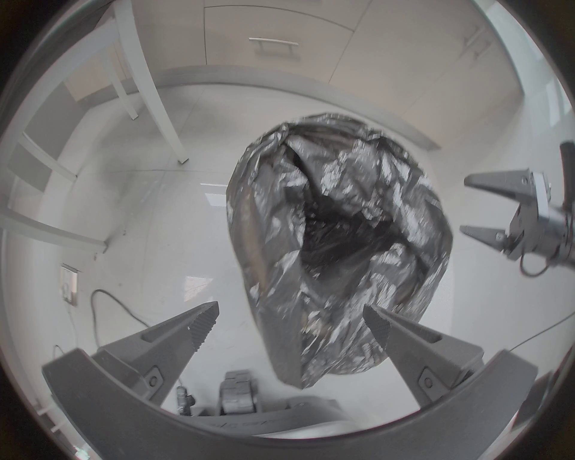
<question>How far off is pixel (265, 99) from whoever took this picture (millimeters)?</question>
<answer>Close to 485 mm.</answer>
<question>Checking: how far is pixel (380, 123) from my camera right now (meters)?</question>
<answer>Approximately 0.628 m.</answer>
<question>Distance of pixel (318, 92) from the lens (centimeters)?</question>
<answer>Looks like 51.2 cm.</answer>
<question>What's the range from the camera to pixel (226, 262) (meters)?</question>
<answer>Looks like 0.334 m.</answer>
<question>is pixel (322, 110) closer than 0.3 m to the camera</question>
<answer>no</answer>
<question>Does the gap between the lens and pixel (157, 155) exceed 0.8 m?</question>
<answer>no</answer>
